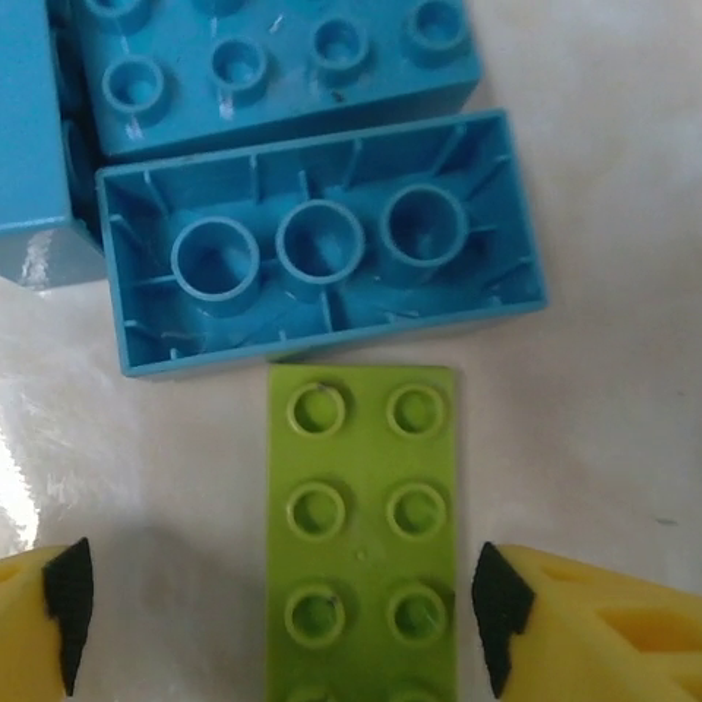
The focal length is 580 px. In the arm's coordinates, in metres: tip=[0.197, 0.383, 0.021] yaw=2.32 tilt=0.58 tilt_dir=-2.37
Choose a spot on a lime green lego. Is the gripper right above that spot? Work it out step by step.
Lime green lego: pixel (360, 438)
Where the gripper would land: (281, 572)
Gap right in the picture ≈ 0.013 m
Gap up in the picture ≈ 0.022 m
Picture right, in the arm's axes = (cos(yaw), sin(yaw)) = (cos(2.32), sin(2.32)) = (-0.681, 0.732)
Picture up, in the arm's axes = (-sin(yaw), cos(yaw)) = (-0.732, -0.681)
Move = gap right · picture right + gap up · picture up = 0.013 · (-0.681, 0.732) + 0.022 · (-0.732, -0.681) = (-0.025, -0.005) m
Goal = tip + move = (0.197, 0.383) + (-0.025, -0.005) = (0.172, 0.378) m
Distance to move = √((-0.025)² + (-0.005)²) = 0.025 m
Lined up (within 0.02 m)? 0.025 ≥ 0.02, so no
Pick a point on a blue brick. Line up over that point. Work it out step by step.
Blue brick: pixel (318, 242)
Where the gripper would land: (281, 572)
Gap right in the picture ≈ 0.006 m
Gap up in the picture ≈ 0.055 m
Picture right, in the arm's axes = (cos(yaw), sin(yaw)) = (cos(2.32), sin(2.32)) = (-0.681, 0.732)
Picture up, in the arm's axes = (-sin(yaw), cos(yaw)) = (-0.732, -0.681)
Move = gap right · picture right + gap up · picture up = 0.006 · (-0.681, 0.732) + 0.055 · (-0.732, -0.681) = (-0.044, -0.033) m
Goal = tip + move = (0.197, 0.383) + (-0.044, -0.033) = (0.153, 0.350) m
Distance to move = √((-0.044)² + (-0.033)²) = 0.055 m
Lined up already (within 0.02 m)? 0.055 ≥ 0.02, so no
